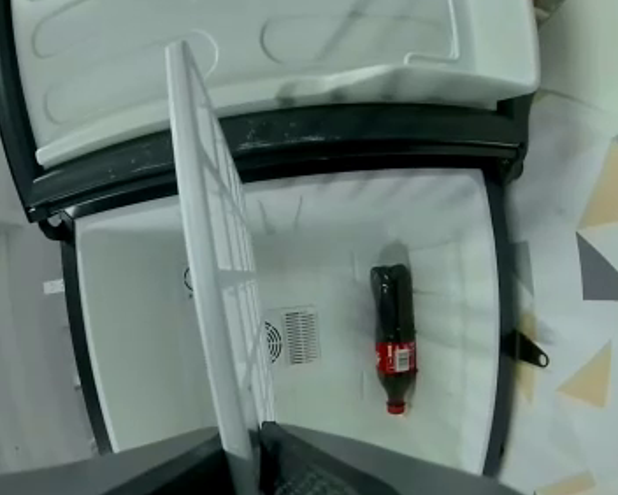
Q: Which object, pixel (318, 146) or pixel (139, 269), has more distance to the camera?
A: pixel (139, 269)
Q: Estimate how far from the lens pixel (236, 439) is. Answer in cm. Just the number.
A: 7.4
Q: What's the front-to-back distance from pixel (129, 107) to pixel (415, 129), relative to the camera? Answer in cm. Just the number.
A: 4.3
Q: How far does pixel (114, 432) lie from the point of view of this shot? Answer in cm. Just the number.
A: 18.2
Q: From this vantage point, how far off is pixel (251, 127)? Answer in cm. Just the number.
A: 17.6
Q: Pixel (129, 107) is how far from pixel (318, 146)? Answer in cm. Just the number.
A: 13.7
